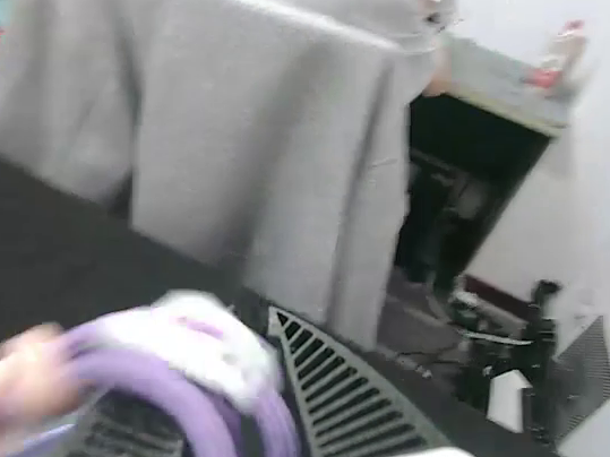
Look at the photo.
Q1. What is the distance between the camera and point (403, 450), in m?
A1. I'd estimate 0.088 m.

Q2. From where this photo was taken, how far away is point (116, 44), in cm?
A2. Close to 55.3 cm.

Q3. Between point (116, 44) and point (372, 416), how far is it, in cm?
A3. Somewhere around 55.9 cm.

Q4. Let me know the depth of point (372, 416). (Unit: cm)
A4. Depth: 9.5 cm.

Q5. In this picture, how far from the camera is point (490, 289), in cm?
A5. I'd say 194.0 cm.

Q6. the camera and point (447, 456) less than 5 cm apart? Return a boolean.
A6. false

